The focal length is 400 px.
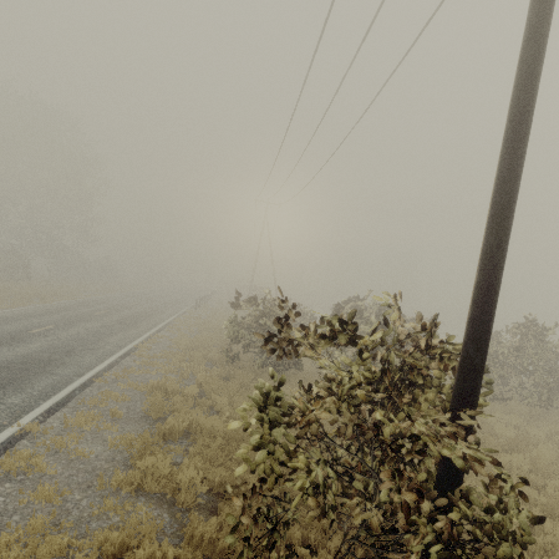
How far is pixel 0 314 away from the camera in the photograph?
761 inches

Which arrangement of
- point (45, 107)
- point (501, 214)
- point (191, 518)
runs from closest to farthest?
point (501, 214)
point (191, 518)
point (45, 107)

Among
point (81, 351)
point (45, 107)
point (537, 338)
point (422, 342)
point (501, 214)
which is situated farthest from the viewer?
point (45, 107)

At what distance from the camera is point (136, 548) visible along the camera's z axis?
15.3 ft

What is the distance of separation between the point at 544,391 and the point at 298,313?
13492mm

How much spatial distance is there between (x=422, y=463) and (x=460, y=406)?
0.94 m

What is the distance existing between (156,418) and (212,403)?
192cm

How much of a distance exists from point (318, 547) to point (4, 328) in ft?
50.6

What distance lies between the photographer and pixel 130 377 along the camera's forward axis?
491 inches

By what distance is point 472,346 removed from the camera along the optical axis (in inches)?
160

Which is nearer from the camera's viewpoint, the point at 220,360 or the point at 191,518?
the point at 191,518

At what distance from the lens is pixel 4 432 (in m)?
7.44

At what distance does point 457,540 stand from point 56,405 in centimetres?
884

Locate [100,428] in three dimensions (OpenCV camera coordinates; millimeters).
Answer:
(-3707, 3153, 8368)

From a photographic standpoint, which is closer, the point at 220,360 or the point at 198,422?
the point at 198,422

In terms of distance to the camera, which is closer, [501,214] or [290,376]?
[501,214]

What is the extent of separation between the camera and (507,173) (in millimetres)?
4089

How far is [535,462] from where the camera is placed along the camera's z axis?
9.06m

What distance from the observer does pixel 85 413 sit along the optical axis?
9186 millimetres

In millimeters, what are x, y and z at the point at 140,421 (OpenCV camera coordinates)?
(-3163, 3292, 9152)

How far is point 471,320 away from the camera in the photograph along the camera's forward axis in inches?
163
